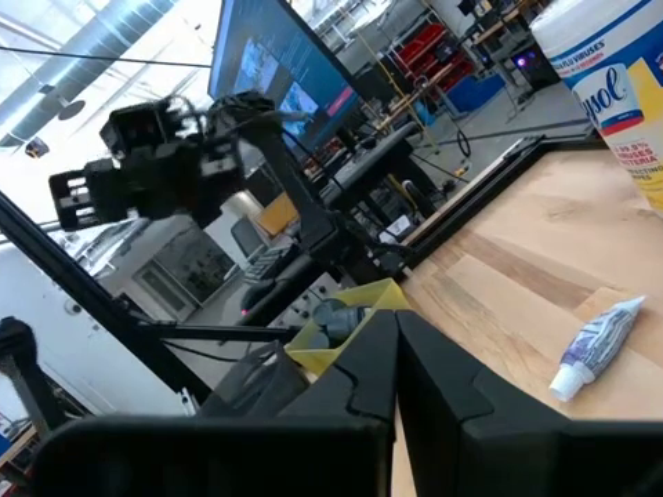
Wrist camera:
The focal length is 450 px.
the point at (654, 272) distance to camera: 351 mm
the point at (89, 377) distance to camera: 3712 mm
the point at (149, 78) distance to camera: 4269 mm
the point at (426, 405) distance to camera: 75 mm
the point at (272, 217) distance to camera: 1460 mm
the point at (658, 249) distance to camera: 370 mm
